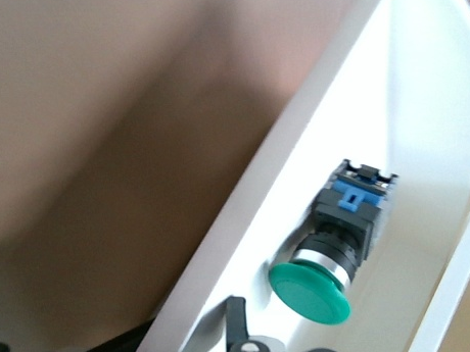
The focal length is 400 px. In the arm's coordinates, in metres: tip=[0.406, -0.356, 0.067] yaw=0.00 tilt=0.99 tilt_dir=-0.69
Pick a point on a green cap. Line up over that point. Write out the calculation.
Green cap: pixel (309, 291)
Where the gripper would land: (94, 235)
Offset right in the image: about 0.043 m
Offset up in the image: about -0.004 m
Image right, in the arm's axes = (cos(yaw), sin(yaw)) = (cos(0.00), sin(0.00)) = (1.000, 0.000)
Image up, in the arm's axes = (-sin(yaw), cos(yaw)) = (0.000, 1.000)
Move = offset right * image right + offset up * image up = 0.043 * (1.000, 0.000) + (-0.004) * (0.000, 1.000) = (0.043, -0.004) m
Goal = tip + move = (0.406, -0.356) + (0.043, -0.004) = (0.449, -0.360) m
Distance to move = sqrt(0.043^2 + (-0.004)^2) = 0.043 m
Already lined up (within 0.02 m)? 0.043 >= 0.02, so no
